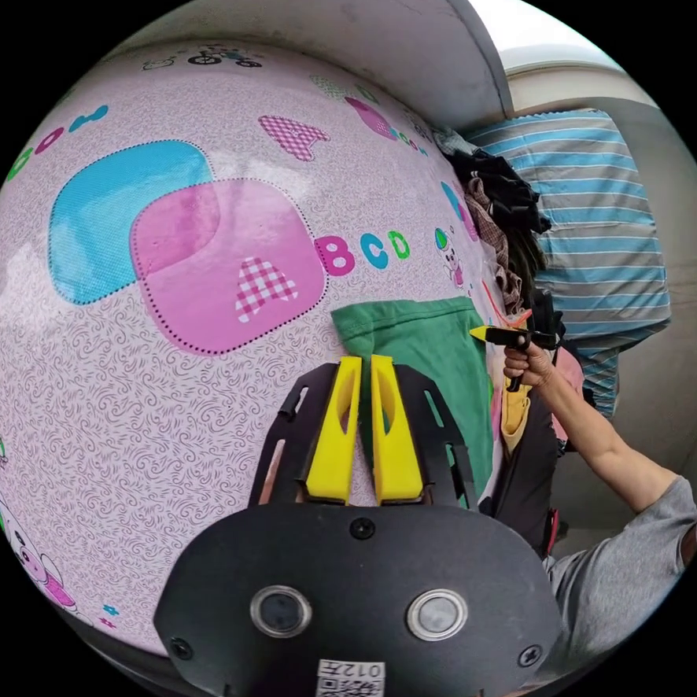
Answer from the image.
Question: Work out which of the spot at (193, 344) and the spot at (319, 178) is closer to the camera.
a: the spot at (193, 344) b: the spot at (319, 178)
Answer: a

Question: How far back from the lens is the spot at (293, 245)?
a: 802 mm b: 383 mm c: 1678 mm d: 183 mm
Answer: d

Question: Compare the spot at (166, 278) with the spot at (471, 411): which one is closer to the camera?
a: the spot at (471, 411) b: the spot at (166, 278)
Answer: b

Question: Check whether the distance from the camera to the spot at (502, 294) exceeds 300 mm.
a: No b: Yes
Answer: b

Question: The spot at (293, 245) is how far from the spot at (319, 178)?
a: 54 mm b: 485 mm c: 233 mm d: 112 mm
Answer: d

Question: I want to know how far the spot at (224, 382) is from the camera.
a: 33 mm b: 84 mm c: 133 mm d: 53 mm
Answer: c

